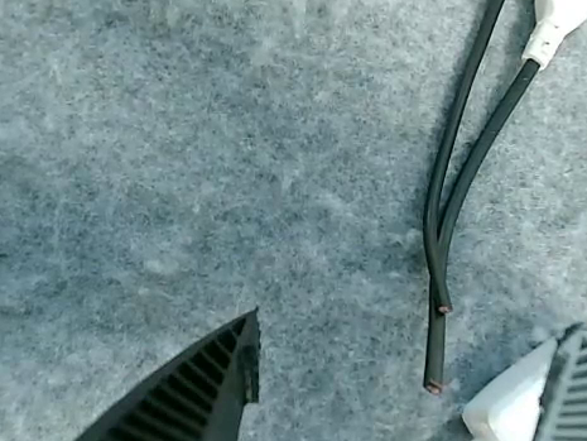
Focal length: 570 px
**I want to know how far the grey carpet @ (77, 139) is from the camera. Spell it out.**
ten inches

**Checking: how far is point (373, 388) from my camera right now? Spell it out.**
nine inches

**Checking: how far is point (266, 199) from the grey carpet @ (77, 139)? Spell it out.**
three inches

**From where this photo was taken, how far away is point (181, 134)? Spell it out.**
ten inches

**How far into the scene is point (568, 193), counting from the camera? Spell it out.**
ten inches

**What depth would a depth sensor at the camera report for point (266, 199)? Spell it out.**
ten inches

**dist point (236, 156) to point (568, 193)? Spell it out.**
six inches

